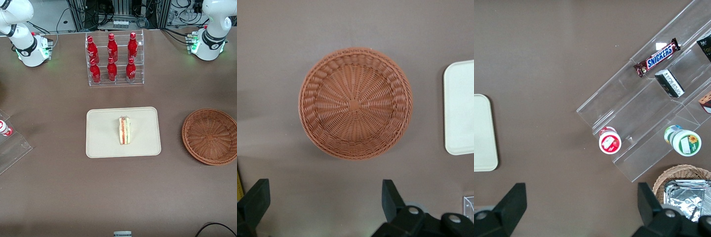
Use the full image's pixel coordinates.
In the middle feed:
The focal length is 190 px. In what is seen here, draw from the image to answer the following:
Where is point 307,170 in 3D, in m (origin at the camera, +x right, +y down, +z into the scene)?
(-0.149, 0.160, 0.581)

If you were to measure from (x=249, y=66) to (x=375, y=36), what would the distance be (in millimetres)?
351

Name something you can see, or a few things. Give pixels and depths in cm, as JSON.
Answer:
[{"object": "flat cream-beige rectangular tray", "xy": [471, 105], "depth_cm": 56.1}, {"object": "plain brown tabletop", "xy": [256, 59], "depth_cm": 50.4}]

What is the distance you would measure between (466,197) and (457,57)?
0.429m

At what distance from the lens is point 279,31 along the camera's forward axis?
19.41 inches

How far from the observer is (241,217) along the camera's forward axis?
98 millimetres

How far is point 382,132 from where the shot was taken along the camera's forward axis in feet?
1.794

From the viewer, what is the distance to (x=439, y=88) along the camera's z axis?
0.547 m

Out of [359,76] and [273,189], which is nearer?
[359,76]

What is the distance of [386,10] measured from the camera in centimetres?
49.7

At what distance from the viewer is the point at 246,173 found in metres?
0.575

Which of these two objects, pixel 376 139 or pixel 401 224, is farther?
pixel 376 139

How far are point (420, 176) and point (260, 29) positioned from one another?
621 mm

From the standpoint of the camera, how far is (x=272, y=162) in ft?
1.873

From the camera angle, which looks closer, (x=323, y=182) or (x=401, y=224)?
(x=401, y=224)

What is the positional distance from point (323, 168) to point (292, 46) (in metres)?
0.363

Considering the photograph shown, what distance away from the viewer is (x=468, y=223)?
9.7 cm

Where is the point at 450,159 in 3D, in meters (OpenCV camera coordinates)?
(0.284, 0.125, 0.595)
